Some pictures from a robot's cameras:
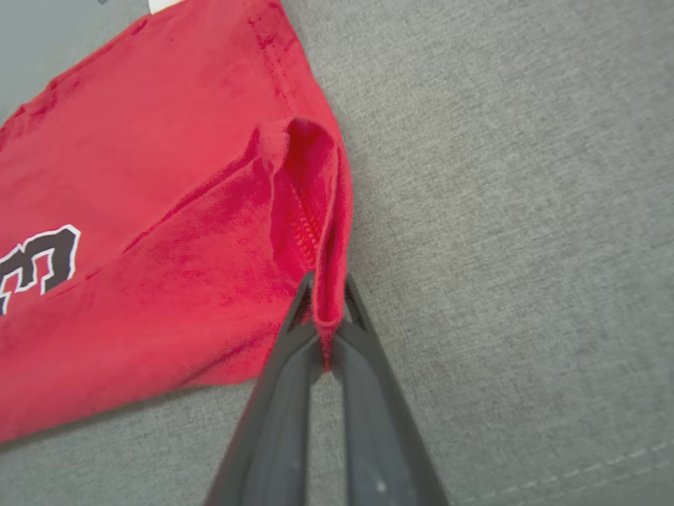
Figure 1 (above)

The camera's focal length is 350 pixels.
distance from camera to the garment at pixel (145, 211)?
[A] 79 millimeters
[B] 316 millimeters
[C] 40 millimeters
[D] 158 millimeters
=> D
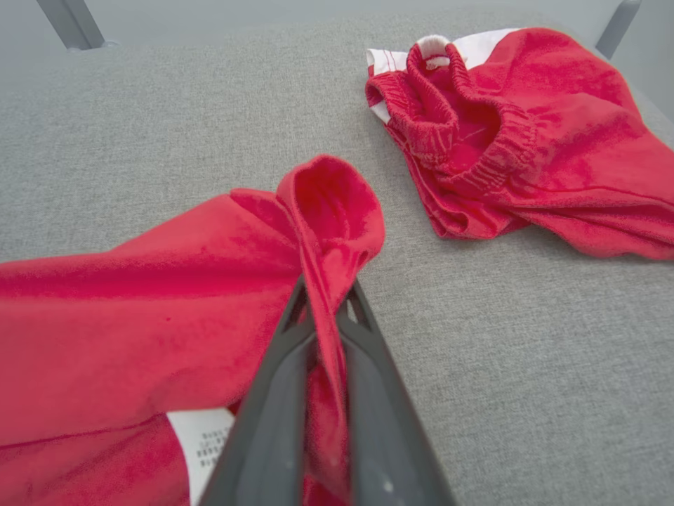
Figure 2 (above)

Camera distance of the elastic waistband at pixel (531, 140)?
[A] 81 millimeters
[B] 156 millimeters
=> B
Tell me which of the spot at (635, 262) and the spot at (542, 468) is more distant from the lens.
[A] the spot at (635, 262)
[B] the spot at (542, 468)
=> A
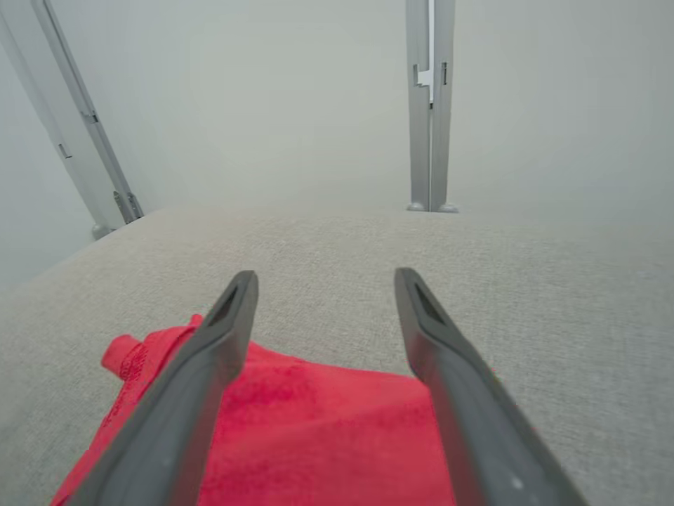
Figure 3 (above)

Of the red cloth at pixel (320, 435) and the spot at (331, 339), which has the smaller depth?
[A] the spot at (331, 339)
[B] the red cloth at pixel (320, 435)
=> B
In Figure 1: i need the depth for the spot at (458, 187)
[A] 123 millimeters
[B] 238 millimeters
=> A
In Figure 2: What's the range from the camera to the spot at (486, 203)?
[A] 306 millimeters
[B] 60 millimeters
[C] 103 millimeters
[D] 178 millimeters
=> D
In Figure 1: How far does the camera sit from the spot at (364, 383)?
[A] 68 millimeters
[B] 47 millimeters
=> A
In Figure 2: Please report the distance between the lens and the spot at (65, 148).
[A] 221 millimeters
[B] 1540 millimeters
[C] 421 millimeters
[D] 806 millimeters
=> A
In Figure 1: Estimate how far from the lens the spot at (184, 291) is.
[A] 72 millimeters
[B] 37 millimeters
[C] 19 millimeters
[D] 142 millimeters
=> D
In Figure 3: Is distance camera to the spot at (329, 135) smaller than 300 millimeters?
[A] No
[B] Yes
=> A
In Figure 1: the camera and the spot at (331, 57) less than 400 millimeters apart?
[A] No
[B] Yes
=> B
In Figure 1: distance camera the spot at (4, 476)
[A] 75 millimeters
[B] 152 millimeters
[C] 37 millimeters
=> B
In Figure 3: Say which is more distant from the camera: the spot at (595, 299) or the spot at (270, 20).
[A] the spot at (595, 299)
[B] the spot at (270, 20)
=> B
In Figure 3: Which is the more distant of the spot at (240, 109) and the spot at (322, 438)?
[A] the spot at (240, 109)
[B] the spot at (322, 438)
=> A
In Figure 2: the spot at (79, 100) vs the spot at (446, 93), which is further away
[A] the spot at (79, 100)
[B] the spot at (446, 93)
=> A
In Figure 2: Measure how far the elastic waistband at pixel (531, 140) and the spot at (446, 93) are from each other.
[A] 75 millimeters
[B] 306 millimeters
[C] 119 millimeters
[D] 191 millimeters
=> A
